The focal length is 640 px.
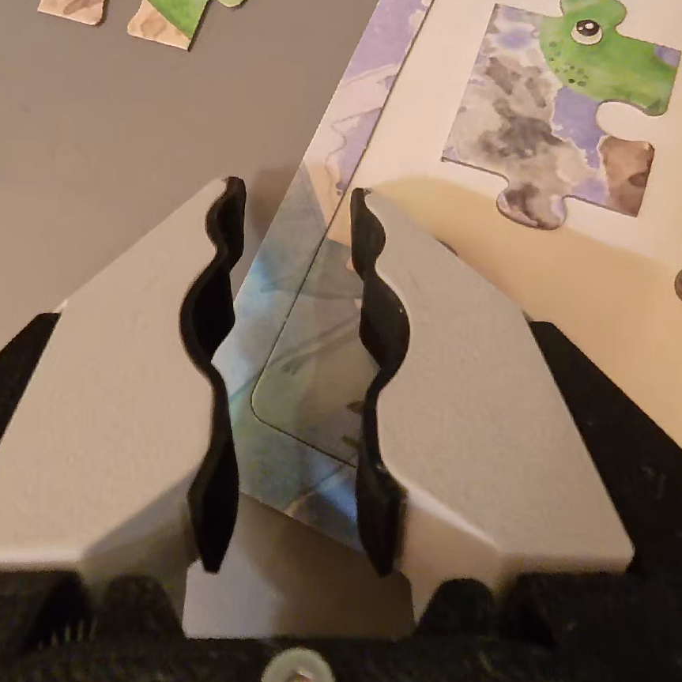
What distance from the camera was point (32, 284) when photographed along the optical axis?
0.501 ft

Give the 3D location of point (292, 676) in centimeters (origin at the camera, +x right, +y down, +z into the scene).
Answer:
(-0.4, 2.7, 5.6)

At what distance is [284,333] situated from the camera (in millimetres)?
150

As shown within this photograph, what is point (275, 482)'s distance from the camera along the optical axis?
0.482 feet

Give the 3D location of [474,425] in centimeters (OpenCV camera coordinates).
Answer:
(1.6, 0.9, 8.1)

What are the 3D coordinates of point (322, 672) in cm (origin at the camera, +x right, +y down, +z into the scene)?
(-0.2, 2.6, 5.6)

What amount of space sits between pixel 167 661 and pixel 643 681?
0.132 ft

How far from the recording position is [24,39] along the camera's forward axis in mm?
160

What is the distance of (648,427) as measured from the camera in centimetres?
8.2

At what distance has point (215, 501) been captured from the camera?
72mm

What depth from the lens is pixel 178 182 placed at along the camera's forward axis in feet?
0.508

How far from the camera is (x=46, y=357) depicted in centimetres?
8.6

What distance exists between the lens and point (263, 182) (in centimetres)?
15.4
